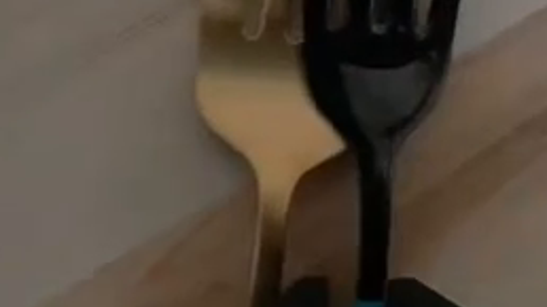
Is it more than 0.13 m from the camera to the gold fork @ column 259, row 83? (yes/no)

No

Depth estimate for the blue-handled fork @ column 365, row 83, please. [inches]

It's about 3.7 in away.

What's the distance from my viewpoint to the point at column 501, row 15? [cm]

That's 10.1 cm.

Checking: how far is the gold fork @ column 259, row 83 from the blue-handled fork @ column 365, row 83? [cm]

~1.5 cm

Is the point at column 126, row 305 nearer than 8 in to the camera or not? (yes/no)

Yes

